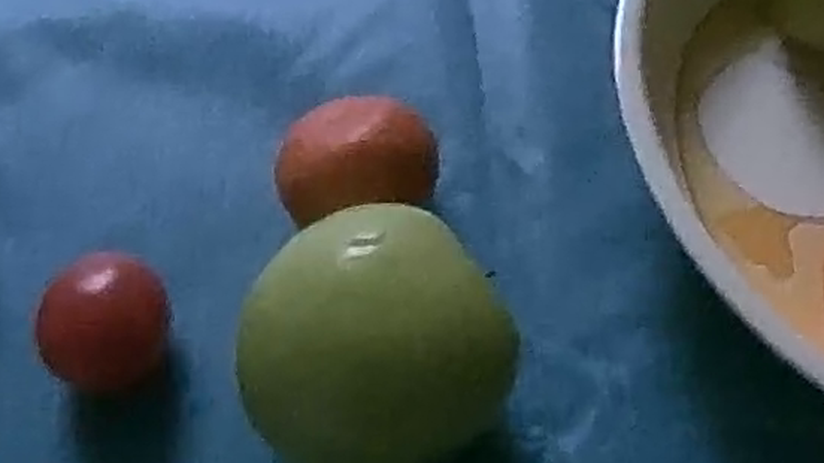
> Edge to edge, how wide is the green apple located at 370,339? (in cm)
5.2 cm
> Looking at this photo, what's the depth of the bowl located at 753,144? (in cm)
23.6 cm
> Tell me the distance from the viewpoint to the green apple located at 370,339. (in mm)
163 mm
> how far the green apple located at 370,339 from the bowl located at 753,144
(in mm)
126 mm
